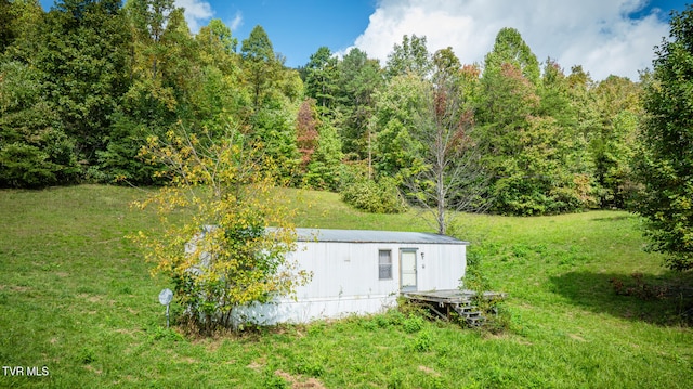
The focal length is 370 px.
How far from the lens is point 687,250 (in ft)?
39.2

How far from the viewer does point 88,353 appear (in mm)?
7746

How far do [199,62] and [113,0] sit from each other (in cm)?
784

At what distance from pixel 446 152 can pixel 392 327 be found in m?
11.1

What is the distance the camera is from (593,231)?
22891mm

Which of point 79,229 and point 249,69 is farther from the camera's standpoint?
point 249,69

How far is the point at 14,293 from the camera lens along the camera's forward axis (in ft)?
38.5

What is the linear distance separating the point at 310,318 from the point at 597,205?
31.8 metres

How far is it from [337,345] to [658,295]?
13243 millimetres

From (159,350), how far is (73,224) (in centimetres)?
1604

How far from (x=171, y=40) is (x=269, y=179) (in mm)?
28243

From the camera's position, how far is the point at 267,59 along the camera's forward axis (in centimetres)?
3997

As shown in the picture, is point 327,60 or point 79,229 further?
point 327,60

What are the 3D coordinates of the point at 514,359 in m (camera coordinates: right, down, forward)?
(4.08, 3.99, 9.02)

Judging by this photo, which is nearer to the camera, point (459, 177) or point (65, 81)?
point (459, 177)

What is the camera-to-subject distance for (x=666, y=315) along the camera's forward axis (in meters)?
13.2

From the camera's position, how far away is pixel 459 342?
405 inches

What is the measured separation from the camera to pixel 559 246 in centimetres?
2155

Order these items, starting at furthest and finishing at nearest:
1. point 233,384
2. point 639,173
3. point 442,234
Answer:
point 442,234 > point 639,173 > point 233,384

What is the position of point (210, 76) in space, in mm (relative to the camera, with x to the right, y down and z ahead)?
(-12444, -10808, 34031)

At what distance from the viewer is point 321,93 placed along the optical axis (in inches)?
1921

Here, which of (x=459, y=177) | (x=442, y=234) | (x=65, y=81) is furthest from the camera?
(x=65, y=81)

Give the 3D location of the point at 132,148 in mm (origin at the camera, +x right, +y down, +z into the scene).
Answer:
(-16823, -3578, 29234)
